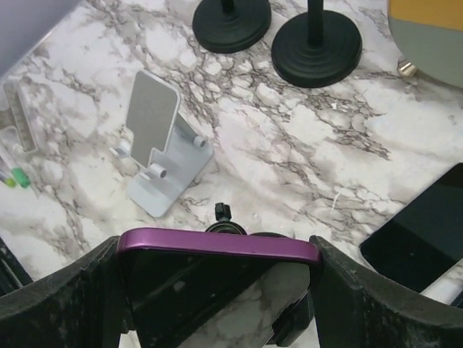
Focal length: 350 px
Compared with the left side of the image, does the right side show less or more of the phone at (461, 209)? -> more
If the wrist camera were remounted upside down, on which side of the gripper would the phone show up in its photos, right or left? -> left
